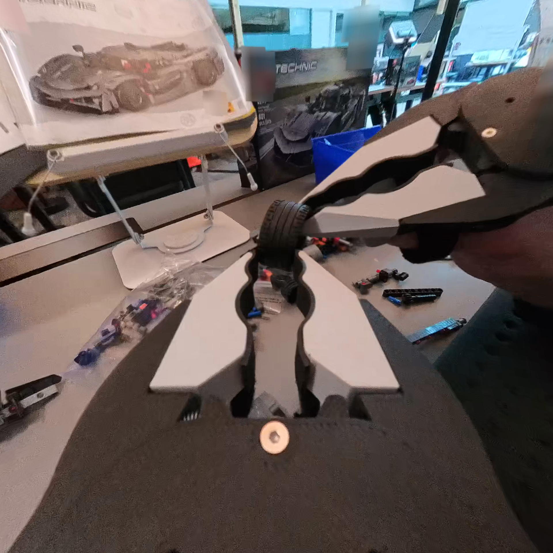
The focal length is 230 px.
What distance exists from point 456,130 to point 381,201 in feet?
0.191

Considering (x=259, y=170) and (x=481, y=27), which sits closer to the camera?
(x=259, y=170)

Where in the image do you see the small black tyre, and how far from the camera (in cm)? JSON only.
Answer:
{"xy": [281, 230], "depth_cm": 13.3}

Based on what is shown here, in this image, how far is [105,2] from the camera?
0.295 metres

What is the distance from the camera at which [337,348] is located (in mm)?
73

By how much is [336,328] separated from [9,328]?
44.2 centimetres

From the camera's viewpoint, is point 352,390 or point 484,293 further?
point 484,293

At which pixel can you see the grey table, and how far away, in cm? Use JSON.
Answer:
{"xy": [370, 261], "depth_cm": 35.7}

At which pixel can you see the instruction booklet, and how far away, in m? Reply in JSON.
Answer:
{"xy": [119, 68], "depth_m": 0.287}

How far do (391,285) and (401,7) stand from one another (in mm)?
7354

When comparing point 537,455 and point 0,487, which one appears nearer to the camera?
point 537,455

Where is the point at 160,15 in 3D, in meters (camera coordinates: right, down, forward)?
(-0.160, -0.361, 0.321)

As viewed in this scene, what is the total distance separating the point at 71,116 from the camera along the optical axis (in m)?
0.261

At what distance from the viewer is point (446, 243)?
0.140 m

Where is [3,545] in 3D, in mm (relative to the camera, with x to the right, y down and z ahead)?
(-185, 183, 158)

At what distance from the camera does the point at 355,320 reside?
0.273 ft

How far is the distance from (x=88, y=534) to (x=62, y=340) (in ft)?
1.128

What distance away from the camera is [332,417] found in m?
0.055

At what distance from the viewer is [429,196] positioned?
124mm

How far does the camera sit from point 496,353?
20.9cm
